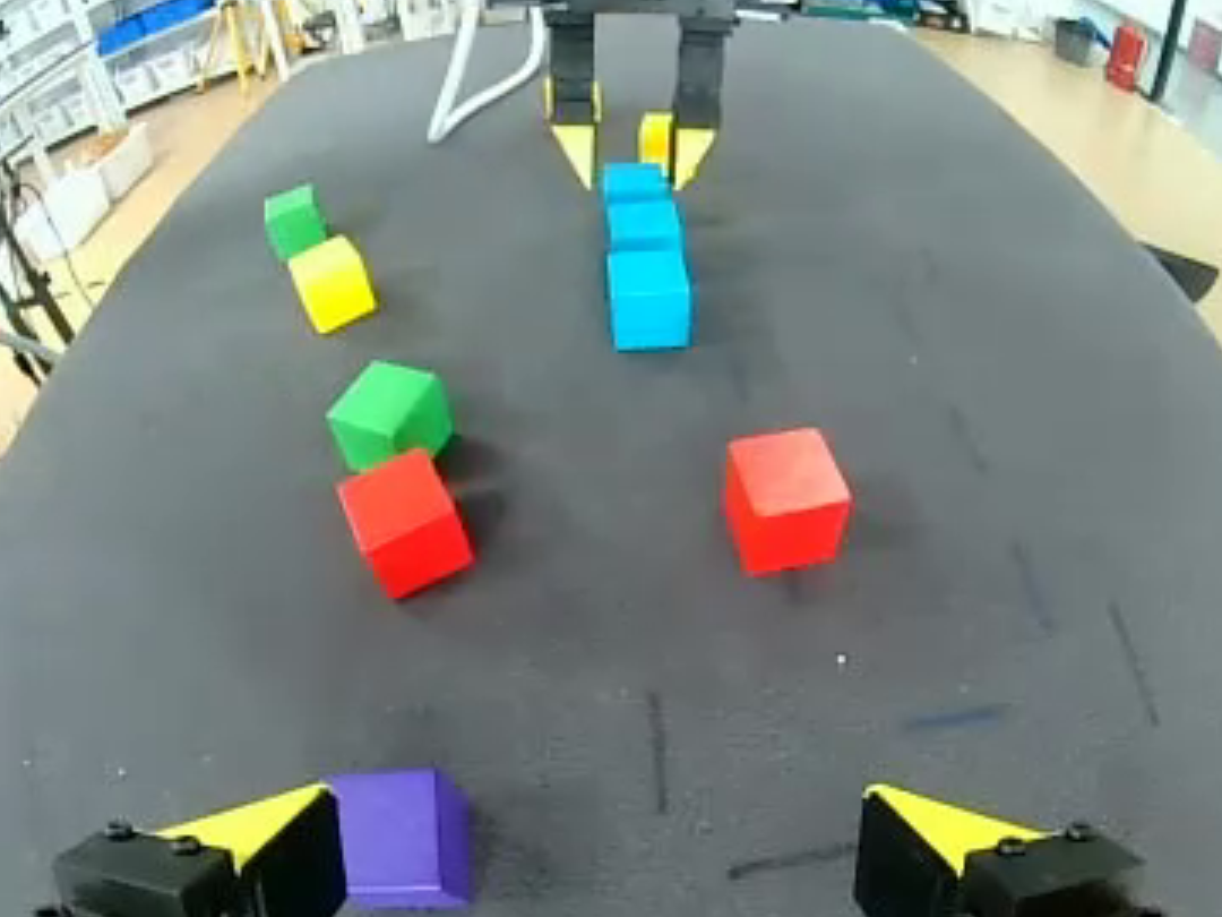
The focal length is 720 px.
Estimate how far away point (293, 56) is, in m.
3.01
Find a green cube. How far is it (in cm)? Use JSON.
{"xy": [388, 416], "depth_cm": 22.8}
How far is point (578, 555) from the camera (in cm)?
22.8
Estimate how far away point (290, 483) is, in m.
0.25
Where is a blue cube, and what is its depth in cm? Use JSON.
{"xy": [646, 280], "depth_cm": 26.6}
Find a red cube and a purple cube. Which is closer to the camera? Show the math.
Red cube: at (789, 504), depth ≈ 19.9 cm
Purple cube: at (405, 816), depth ≈ 15.1 cm
Compare the depths: 15.1 < 19.9
Answer: purple cube
